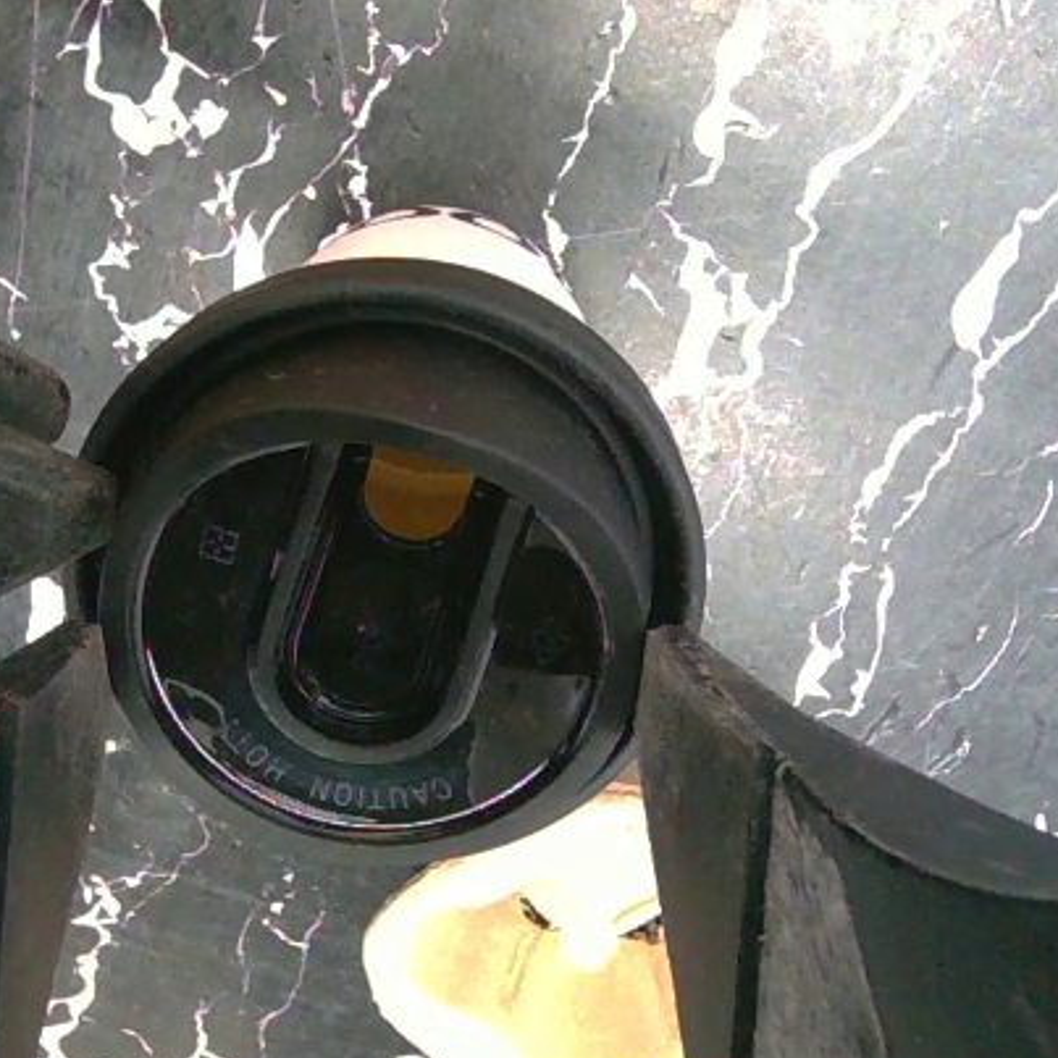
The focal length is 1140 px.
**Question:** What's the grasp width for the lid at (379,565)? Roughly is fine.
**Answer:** Maybe 8 cm.

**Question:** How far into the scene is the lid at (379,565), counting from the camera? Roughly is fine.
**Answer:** About 15 cm.

